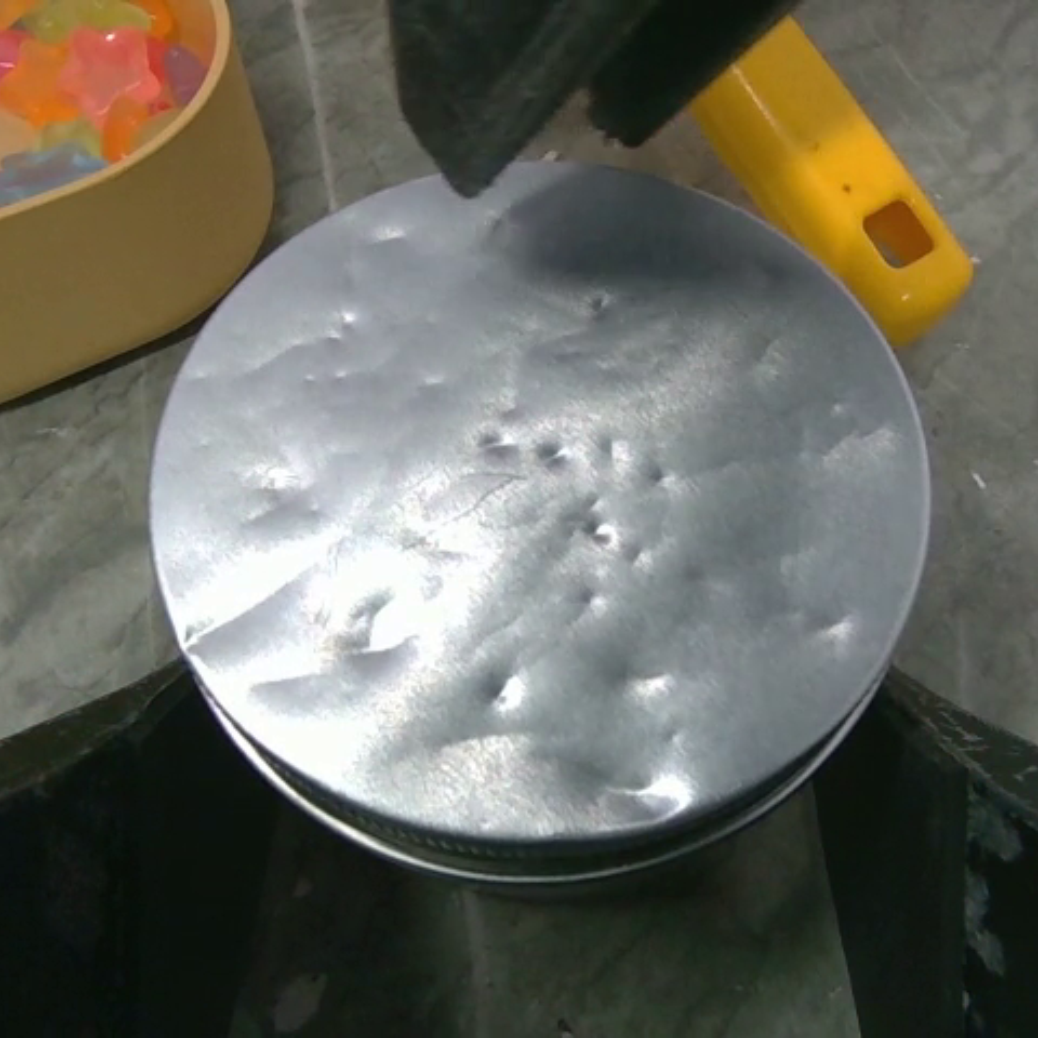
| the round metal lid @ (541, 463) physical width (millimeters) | 78 |
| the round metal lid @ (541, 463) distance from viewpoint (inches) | 4 |
